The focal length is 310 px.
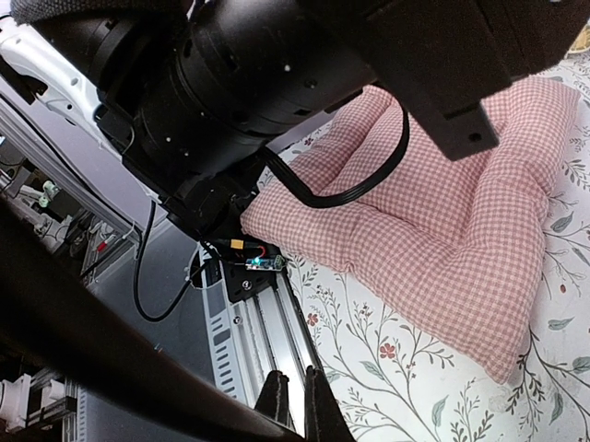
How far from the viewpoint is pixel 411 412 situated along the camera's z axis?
223 mm

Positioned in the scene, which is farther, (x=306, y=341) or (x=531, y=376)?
(x=306, y=341)

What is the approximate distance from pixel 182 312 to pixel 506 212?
16.88 inches

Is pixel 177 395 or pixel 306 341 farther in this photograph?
pixel 306 341

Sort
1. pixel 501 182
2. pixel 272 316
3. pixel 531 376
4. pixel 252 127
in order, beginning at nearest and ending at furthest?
1. pixel 252 127
2. pixel 531 376
3. pixel 501 182
4. pixel 272 316

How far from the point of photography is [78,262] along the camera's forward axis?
0.843 metres

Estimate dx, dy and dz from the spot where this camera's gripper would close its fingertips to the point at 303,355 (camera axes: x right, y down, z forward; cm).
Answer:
(0.6, 9.1, 21.5)

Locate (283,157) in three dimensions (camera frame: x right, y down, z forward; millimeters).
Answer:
(-23, -109, 542)

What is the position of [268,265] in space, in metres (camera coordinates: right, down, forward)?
(-0.035, 0.058, 0.391)

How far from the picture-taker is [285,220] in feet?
1.175

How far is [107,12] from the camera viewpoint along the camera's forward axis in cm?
7.4

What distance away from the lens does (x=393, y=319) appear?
28.5cm

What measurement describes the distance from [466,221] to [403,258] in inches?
3.02

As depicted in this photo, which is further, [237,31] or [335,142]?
[335,142]

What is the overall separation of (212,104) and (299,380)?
0.935ft

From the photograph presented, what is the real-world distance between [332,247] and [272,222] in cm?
8.6

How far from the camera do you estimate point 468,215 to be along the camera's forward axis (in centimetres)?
27.2

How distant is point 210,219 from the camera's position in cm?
36.3

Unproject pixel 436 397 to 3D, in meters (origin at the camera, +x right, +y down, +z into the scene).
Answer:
(0.120, 0.152, 0.221)

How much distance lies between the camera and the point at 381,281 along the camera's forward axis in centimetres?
26.6

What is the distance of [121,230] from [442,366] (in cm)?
64.2

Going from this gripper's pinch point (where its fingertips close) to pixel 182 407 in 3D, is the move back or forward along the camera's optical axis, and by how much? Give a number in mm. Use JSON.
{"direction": "back", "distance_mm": 52}

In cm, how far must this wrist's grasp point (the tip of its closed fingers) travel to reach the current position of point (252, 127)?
8.4

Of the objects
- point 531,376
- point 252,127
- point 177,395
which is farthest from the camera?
point 531,376

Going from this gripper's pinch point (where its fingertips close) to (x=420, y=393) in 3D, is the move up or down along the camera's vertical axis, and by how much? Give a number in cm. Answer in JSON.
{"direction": "down", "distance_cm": 9.9}

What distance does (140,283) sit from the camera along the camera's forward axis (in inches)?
21.23

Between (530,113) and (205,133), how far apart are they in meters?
0.339
